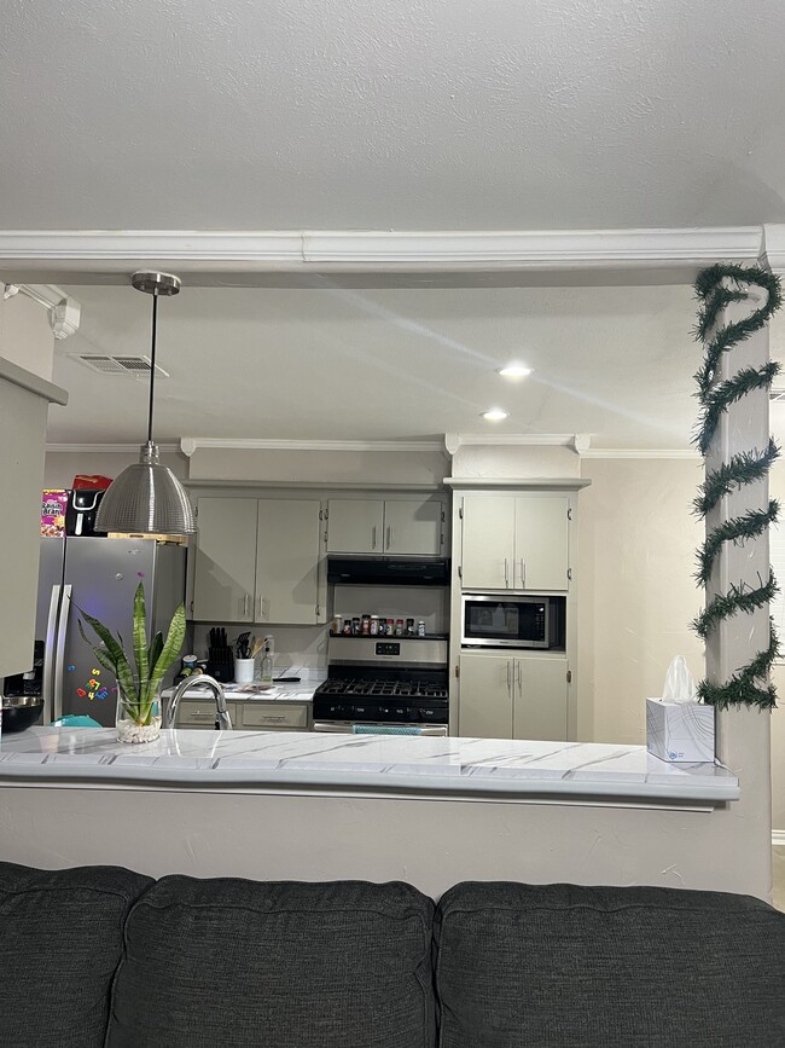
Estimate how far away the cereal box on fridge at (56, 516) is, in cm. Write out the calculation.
Opposite edges: (56, 488), (52, 537)
Actual size ~ 31.0 cm
Apparent size = sqrt((56 - 52)**2 + (537 - 488)**2) = 49 px
Focal length ~ 750 px
Distance = focal length * actual size / apparent size = 750 * 31.0 / 49 = 474.5 cm
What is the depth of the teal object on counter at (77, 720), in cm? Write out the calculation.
Opposite edges: (53, 722), (100, 724)
Actual size ~ 19.9 cm
Apparent size = sqrt((100 - 53)**2 + (724 - 722)**2) = 47 px
Distance = focal length * actual size / apparent size = 750 * 19.9 / 47 = 317.6 cm
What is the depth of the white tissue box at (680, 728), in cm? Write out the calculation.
Opposite edges: (645, 733), (715, 733)
Actual size ~ 18.1 cm
Apparent size = 715 - 645 = 70 px
Distance = focal length * actual size / apparent size = 750 * 18.1 / 70 = 193.9 cm
